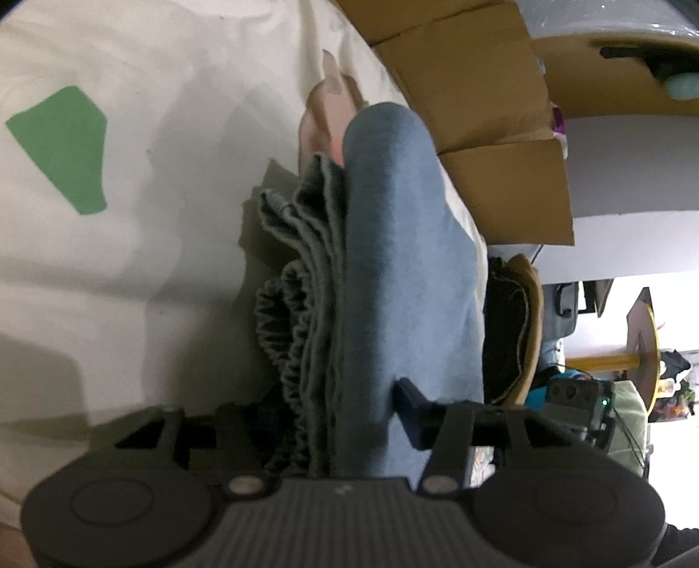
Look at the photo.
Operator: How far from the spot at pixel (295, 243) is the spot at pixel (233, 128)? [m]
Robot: 0.065
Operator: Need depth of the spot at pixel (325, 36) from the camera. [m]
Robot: 0.203
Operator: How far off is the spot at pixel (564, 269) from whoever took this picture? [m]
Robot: 0.614
